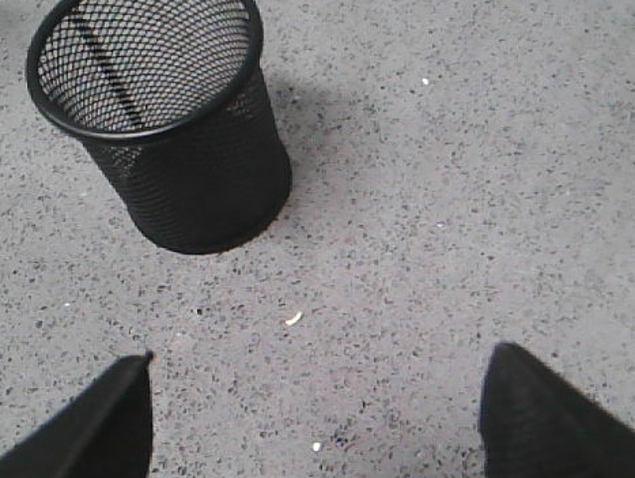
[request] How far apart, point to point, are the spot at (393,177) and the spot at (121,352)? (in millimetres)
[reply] 148 mm
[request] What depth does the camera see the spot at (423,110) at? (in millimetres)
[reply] 338 mm
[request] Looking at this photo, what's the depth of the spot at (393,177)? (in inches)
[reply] 12.6 in
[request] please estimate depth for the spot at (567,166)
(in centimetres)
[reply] 31.3 cm
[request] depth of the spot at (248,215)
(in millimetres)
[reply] 300 mm
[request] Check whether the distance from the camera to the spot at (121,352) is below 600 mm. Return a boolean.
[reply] True
